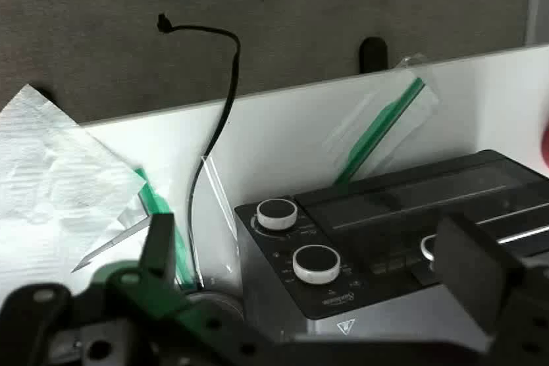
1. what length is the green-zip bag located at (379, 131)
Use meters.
0.143 meters.
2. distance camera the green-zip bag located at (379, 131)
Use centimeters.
Around 59.6 centimeters.
